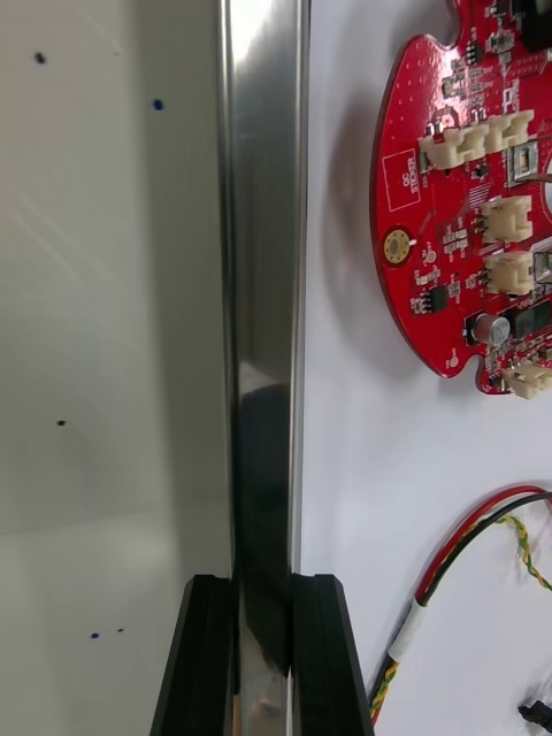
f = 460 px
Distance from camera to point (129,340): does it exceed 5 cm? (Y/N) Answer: Y
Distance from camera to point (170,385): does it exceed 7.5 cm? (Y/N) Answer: Y
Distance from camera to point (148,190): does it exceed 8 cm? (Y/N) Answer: Y
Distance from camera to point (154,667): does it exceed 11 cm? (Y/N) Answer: Y
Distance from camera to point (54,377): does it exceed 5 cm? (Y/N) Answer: Y
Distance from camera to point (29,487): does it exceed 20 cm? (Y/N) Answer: N
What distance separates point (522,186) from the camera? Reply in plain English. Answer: From the viewpoint of this photo, point (522,186) is 12.7 cm away.
